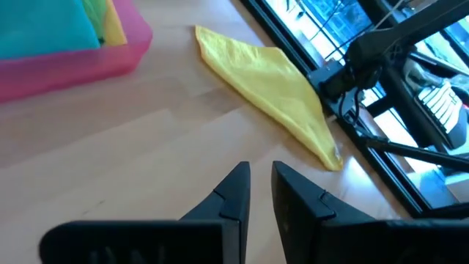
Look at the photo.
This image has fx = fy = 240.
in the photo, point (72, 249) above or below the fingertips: Below.
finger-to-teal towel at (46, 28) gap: 258 millimetres.
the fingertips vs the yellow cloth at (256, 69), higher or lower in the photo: Lower.
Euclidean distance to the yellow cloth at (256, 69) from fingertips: 412 millimetres.
